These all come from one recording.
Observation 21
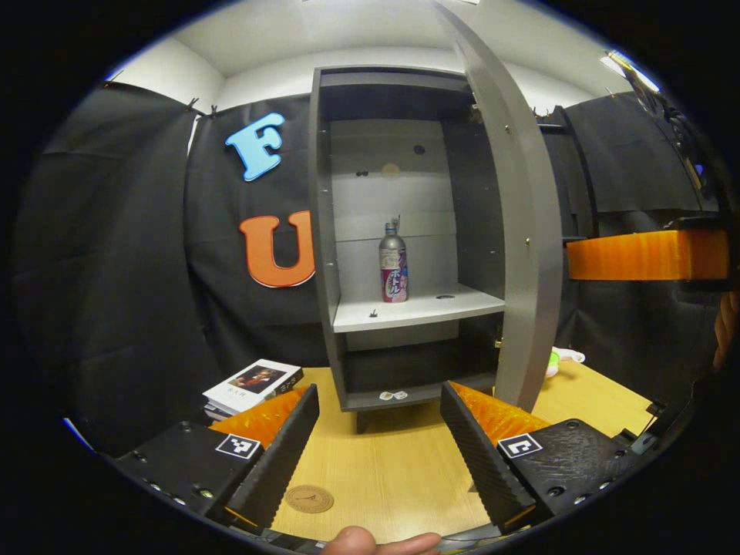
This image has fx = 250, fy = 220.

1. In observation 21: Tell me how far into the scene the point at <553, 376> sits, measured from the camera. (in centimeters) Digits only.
52.8
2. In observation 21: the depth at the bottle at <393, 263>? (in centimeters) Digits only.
51.5
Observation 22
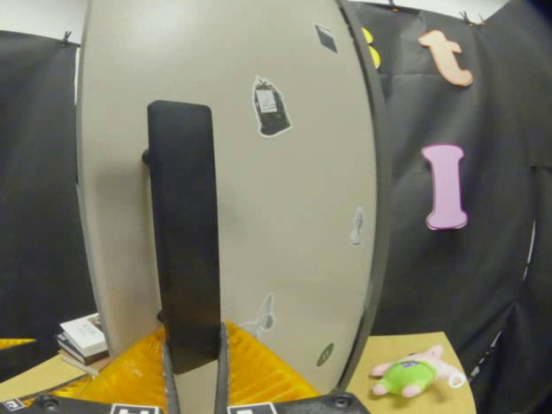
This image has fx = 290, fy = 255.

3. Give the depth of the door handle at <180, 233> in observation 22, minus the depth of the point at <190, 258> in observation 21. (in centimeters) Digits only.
-67.6
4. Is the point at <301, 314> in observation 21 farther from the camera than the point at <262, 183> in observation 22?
yes
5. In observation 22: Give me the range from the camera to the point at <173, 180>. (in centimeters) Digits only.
10.6
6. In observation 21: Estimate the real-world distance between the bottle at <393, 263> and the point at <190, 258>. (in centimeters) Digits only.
80.5
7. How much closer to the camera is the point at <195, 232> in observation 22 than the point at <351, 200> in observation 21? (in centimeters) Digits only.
53.5
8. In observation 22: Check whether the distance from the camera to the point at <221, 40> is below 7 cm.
no
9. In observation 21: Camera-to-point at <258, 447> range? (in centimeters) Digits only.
6.6
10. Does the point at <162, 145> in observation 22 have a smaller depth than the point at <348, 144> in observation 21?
yes
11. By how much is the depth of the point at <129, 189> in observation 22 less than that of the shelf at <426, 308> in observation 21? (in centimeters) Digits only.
35.8
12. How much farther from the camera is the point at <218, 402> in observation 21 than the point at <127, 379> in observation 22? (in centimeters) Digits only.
36.4
